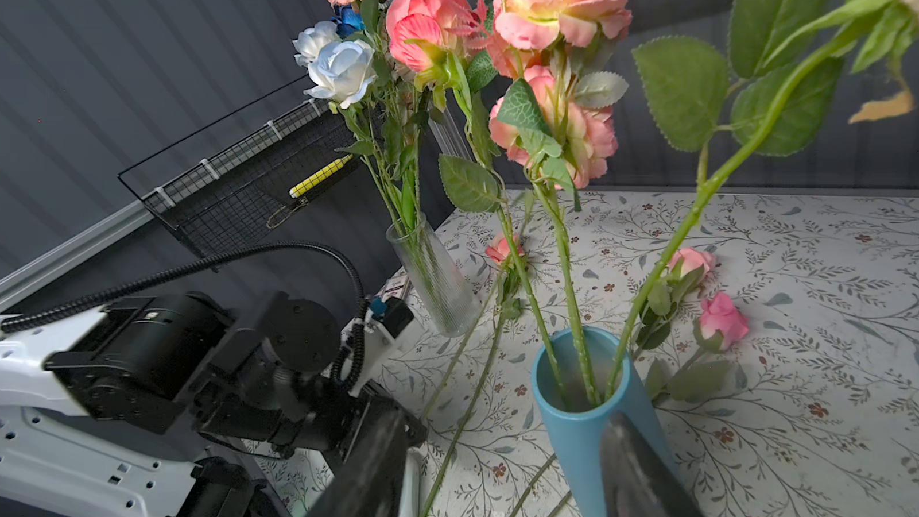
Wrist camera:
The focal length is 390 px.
Which piece, left or right, would the flower at (342,72) land in if the picture were sliced top to bottom at a point between the blue vase and the flower at (342,72)?
left
Hit the green leaf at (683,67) from its left side, as seen in the image: would it move toward the picture's middle?
no
Which of the green leaf or the flower at (342,72) could be slid right, as the camera sees it, without getting any closer to the other?
the green leaf
If pixel rows were numbered from the bottom of the photo upward, which of the blue vase or the flower at (342,72) would sit on a lower-numbered row?
the blue vase
Is the blue vase inside a full-height crop that spans from the image's left edge to the gripper?
no
Would a stick that only spans the distance from the camera to the flower at (342,72) be long enough to touch the blue vase from the camera?
yes
